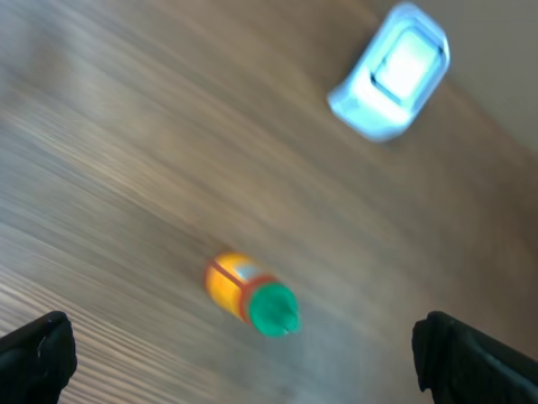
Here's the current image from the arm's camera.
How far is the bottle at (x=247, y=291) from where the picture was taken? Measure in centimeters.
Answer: 30.4 cm.
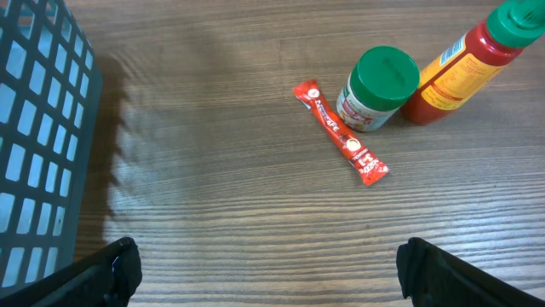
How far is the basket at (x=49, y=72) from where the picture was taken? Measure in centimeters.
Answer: 24.1 cm.
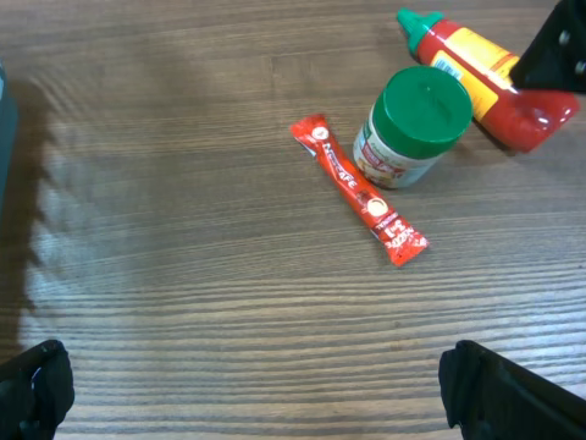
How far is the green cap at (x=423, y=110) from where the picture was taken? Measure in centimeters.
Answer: 28.1 cm.
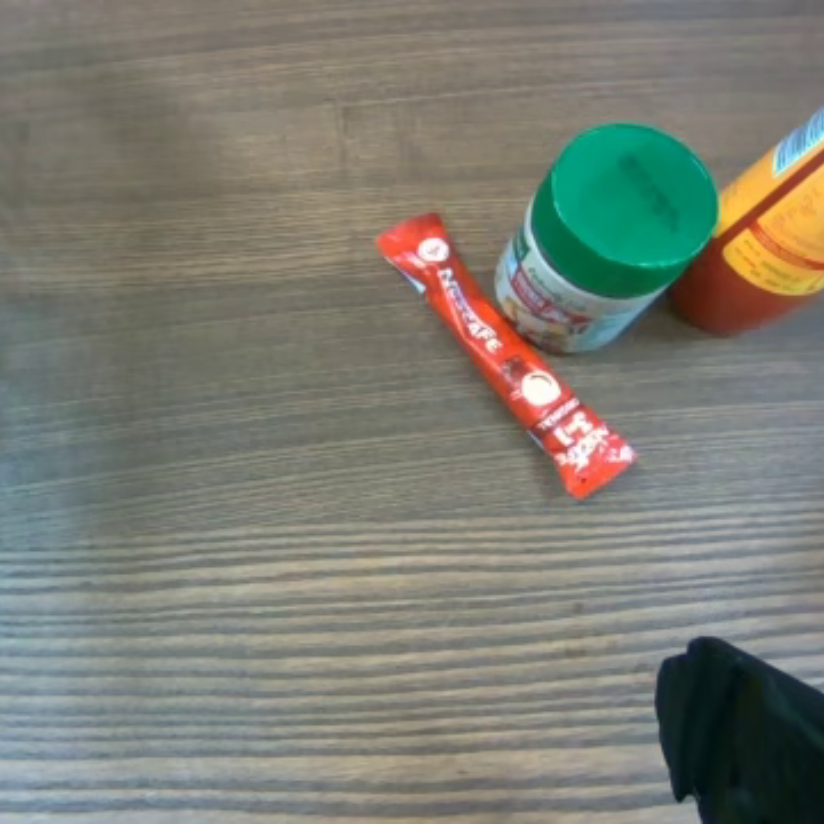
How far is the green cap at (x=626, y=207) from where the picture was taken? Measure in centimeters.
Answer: 28.1 cm.
